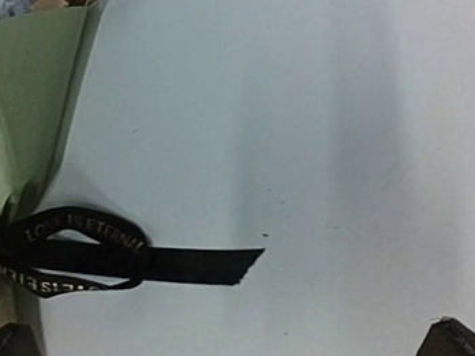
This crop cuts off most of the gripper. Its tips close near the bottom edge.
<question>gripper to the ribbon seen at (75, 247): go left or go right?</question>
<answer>I'm going with left.</answer>
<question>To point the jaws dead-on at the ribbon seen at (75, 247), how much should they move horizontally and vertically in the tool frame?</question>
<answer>Shift 11.9 centimeters to the left and 15.1 centimeters down.</answer>
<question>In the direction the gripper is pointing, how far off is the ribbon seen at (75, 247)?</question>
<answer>19.7 centimeters in the pointing direction.</answer>
